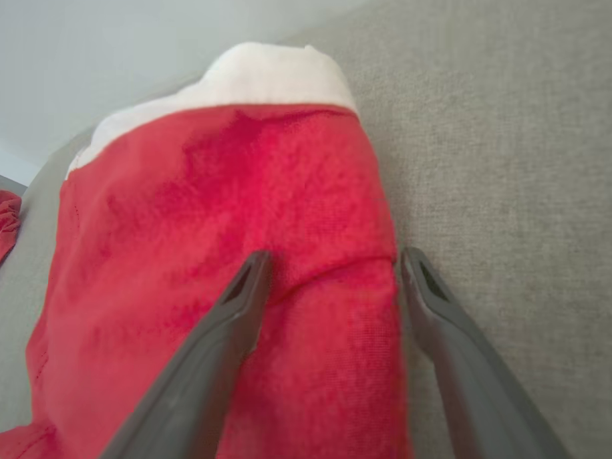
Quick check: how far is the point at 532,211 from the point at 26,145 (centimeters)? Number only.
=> 107.6
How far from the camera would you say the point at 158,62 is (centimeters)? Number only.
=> 51.6
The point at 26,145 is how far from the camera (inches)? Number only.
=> 33.8
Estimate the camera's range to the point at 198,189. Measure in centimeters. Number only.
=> 14.7
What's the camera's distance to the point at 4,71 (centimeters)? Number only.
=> 63.3
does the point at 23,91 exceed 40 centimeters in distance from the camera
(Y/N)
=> Y
